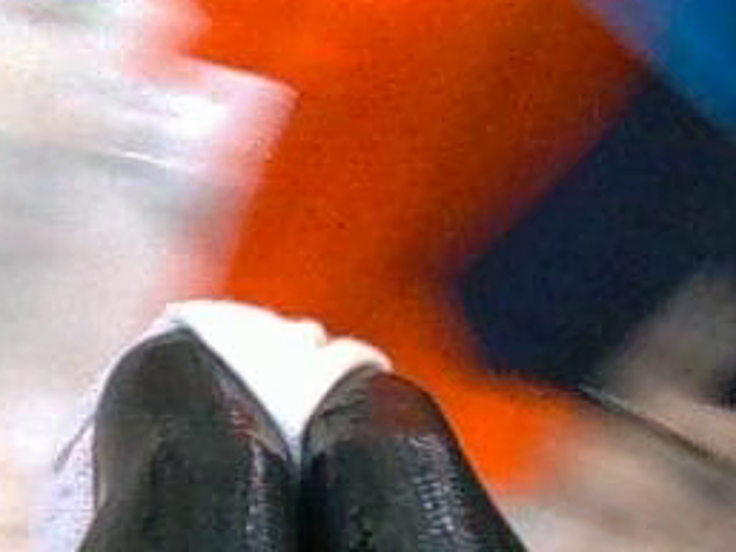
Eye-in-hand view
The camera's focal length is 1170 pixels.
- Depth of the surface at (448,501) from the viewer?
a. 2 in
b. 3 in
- b
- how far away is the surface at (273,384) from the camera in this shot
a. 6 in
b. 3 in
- b
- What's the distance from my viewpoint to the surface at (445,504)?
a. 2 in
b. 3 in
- b
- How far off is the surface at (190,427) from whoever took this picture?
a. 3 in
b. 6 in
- a
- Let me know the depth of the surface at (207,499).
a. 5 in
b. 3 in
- b
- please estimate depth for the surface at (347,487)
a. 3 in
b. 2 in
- a
